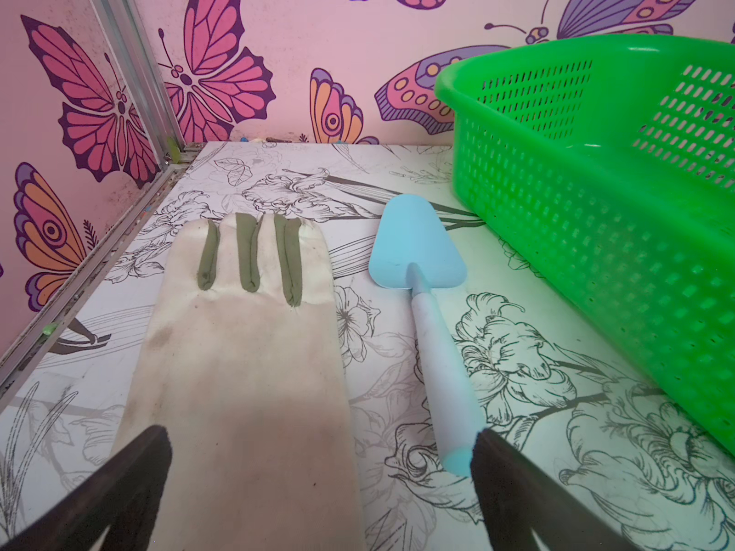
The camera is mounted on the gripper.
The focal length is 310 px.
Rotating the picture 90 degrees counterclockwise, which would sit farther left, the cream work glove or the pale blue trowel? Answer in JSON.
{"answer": "the pale blue trowel"}

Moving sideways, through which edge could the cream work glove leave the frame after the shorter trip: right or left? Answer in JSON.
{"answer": "left"}

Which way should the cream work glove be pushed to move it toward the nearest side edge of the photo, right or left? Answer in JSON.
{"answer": "left"}

